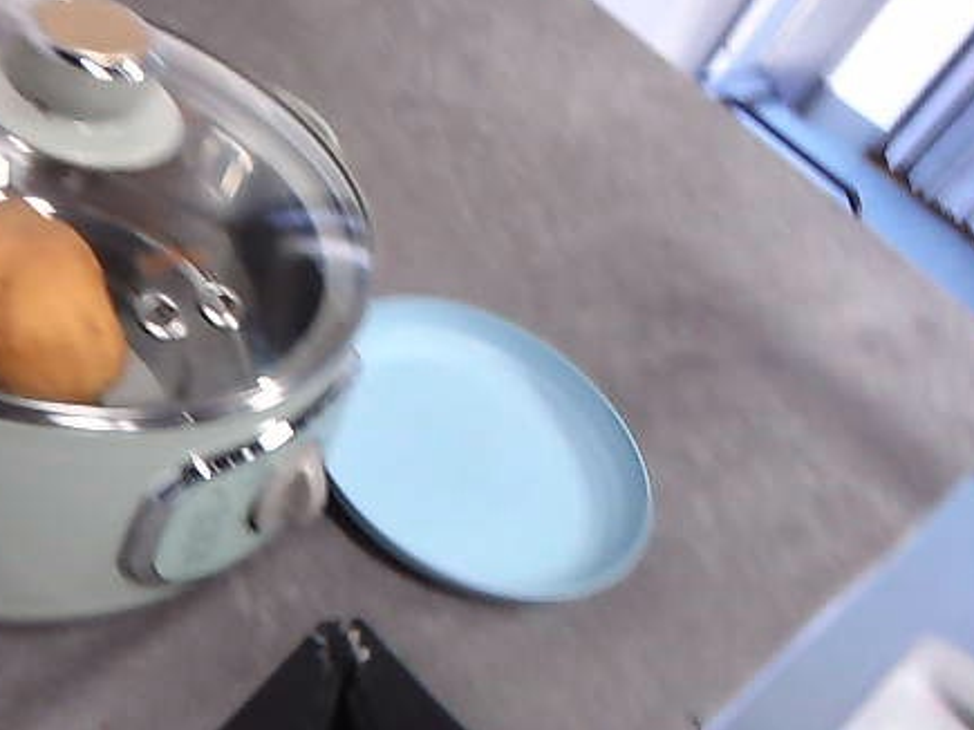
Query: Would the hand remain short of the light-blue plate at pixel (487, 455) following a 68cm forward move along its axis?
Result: no
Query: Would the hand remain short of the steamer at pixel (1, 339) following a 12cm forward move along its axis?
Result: yes
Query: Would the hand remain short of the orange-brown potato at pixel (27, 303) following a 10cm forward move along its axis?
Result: yes
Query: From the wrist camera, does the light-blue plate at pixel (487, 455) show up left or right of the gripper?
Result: right
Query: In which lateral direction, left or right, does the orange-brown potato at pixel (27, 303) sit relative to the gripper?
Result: left
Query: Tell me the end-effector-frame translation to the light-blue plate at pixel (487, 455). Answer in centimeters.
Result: 7.9 to the right, 12.4 down and 39.9 forward
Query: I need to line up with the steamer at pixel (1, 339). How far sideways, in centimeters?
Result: 12.4 to the left
